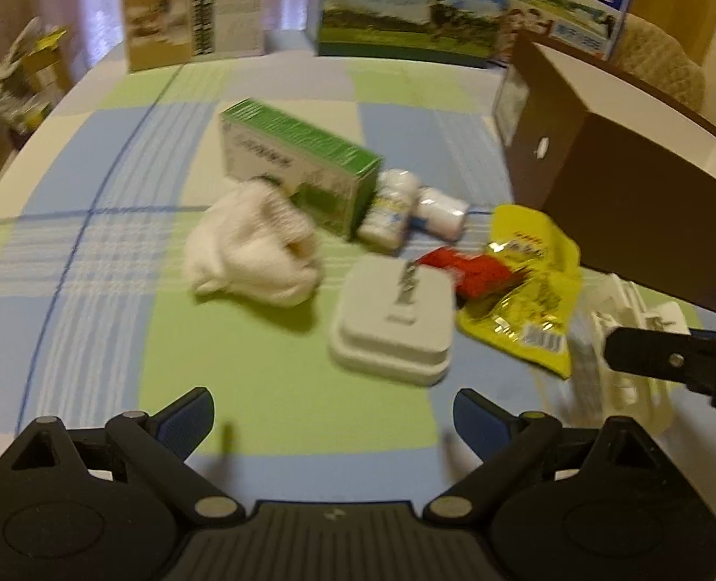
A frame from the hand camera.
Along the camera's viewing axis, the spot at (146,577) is 3.9cm out.
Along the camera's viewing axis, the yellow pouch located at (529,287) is 23.6cm out.
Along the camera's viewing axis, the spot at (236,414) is 18.0cm out.
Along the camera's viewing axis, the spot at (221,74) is 41.0cm out.
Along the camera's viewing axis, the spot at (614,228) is 25.2cm out.
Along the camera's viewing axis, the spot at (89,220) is 24.4cm out.
